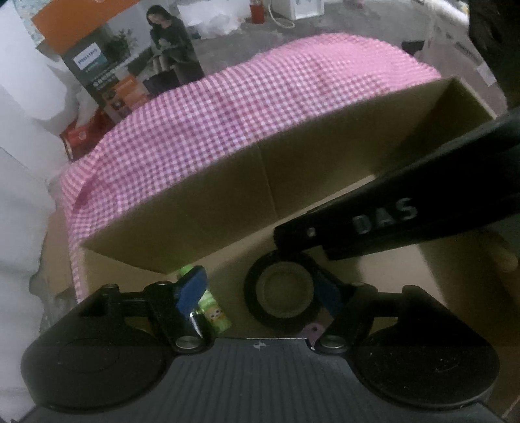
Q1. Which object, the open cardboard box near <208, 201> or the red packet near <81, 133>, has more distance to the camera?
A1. the red packet

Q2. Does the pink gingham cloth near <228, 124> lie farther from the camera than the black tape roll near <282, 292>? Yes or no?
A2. yes

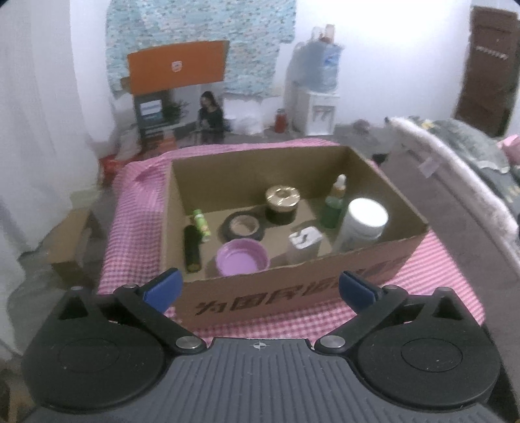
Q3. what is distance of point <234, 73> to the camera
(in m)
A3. approx. 1.551 meters

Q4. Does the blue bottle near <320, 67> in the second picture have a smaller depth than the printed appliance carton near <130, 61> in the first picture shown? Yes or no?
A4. no

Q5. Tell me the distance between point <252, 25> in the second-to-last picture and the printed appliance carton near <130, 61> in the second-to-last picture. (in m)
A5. approx. 0.869 meters

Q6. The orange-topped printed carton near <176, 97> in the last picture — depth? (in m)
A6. approx. 0.991 meters

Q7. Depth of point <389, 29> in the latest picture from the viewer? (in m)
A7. approx. 1.426 meters

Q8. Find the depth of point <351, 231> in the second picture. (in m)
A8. approx. 0.276 meters

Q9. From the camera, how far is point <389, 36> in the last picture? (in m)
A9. approx. 1.477 meters

